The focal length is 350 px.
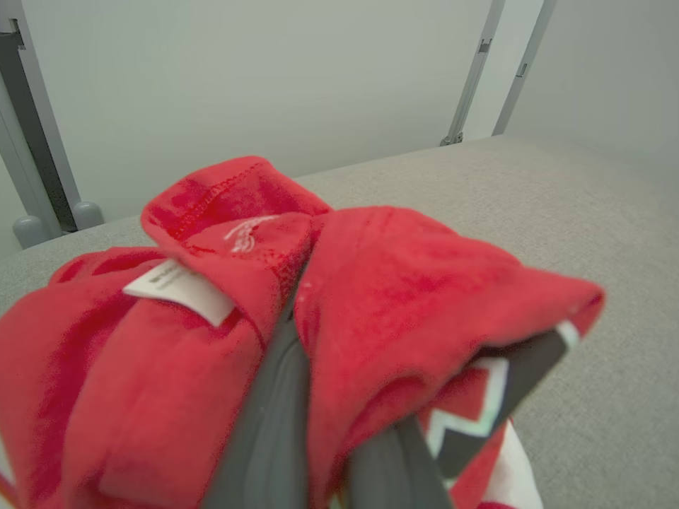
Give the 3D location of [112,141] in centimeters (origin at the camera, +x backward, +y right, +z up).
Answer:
(-51.5, -35.2, 17.6)

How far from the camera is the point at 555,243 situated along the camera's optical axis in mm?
378

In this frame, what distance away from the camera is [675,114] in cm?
74.6

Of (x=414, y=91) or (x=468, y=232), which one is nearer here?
(x=468, y=232)

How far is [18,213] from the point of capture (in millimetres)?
480

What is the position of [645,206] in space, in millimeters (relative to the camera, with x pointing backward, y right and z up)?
(-513, 460, 72)

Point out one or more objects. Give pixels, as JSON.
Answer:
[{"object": "clothing", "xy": [417, 283]}]

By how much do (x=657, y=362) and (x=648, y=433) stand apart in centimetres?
7.9

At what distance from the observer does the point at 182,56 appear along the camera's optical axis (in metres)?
0.51

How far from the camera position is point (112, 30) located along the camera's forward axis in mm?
437

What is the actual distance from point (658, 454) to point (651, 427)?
0.02m

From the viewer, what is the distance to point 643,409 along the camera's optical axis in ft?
0.77

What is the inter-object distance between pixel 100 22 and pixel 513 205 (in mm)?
581

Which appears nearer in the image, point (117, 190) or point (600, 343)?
point (600, 343)

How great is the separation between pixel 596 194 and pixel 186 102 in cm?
65.7

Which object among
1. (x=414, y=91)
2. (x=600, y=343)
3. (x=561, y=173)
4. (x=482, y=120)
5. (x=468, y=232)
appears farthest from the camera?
(x=482, y=120)

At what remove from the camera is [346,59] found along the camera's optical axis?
0.71 m

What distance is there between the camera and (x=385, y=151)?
0.97m
